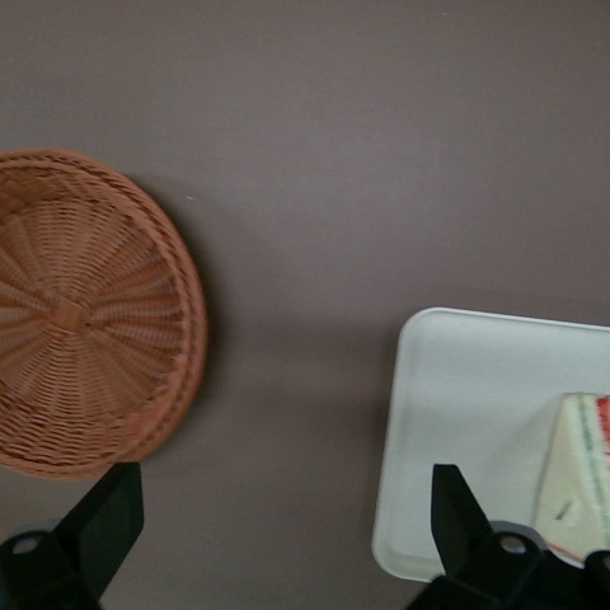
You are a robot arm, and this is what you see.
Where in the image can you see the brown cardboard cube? Not in the image.
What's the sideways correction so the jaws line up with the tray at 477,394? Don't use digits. Right fifteen centimetres.
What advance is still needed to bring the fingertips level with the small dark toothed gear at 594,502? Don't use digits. No small dark toothed gear in this image.
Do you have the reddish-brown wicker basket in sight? Yep.
